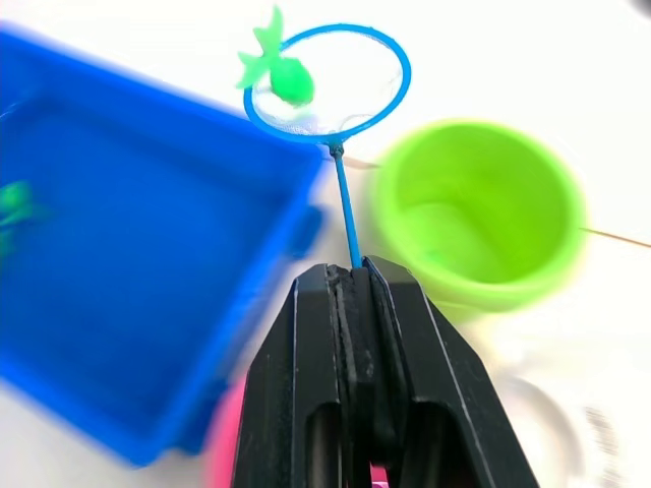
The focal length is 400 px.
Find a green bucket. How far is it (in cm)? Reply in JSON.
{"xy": [478, 208], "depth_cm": 26.4}
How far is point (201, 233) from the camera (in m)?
0.272
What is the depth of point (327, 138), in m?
0.165
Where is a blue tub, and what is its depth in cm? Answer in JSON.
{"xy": [173, 216], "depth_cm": 28.0}
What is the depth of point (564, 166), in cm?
21.3
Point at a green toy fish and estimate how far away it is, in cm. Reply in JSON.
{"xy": [292, 83], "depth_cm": 19.7}
